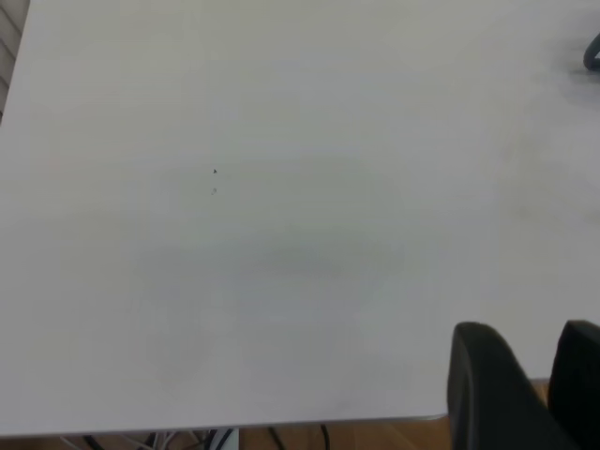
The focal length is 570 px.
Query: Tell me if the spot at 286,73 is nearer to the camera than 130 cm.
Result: yes
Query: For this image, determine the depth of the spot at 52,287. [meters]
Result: Its depth is about 0.491 m.
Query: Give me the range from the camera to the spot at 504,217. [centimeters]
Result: Close to 51.2 cm.
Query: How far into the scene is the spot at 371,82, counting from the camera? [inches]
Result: The spot at 371,82 sits about 22.9 in away.
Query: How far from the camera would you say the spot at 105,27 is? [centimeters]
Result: Looks like 61.6 cm.
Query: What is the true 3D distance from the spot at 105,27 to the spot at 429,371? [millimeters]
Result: That's roughly 480 mm.
